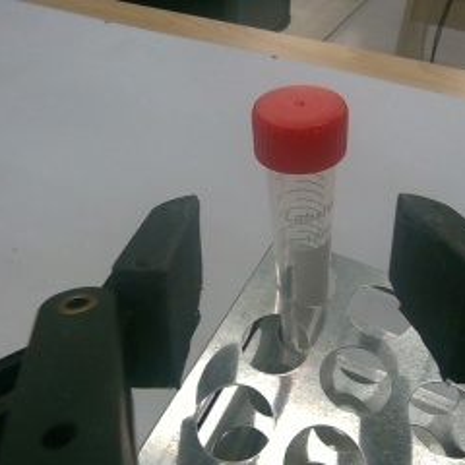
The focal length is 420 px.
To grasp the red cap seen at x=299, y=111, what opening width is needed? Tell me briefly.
Just about 0.019 metres.
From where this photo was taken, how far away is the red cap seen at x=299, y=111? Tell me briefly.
0.090 metres, roughly.
